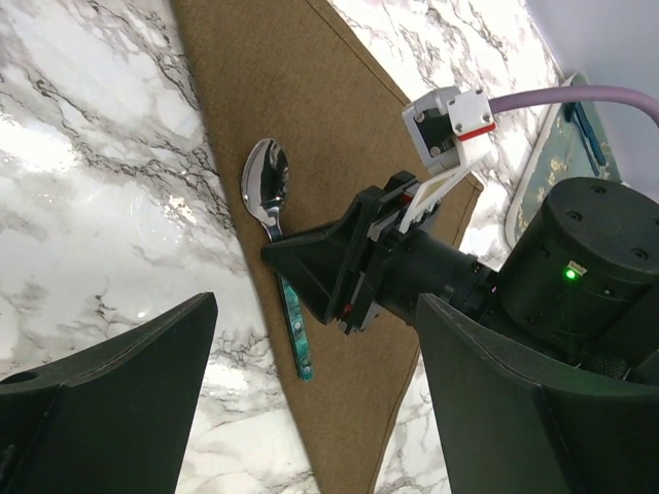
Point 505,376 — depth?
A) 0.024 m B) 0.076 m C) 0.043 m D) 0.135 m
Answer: B
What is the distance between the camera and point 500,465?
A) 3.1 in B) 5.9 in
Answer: A
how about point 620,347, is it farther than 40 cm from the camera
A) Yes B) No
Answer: B
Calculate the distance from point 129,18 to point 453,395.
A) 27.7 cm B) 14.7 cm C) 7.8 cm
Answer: A
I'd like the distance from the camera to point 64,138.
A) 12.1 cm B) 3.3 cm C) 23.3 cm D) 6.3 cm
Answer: C
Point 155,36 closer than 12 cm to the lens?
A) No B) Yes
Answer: A
